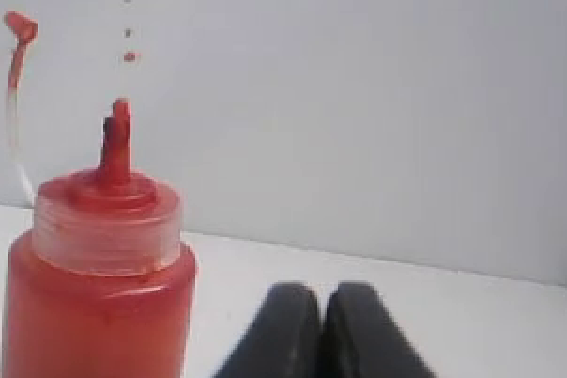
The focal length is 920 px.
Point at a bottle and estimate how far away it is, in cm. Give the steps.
Position in the image: (89, 337)
Endpoints: (4, 317), (188, 329)
Span in pixels = sqrt((188 - 4)^2 + (329 - 317)^2) = 184 px
True span ≈ 6.8 cm
Distance = focal length * true span / span in pixels = 920 * 6.8 / 184 = 34.0 cm
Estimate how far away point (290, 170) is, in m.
0.735
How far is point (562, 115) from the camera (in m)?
0.707
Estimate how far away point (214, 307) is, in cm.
64.1
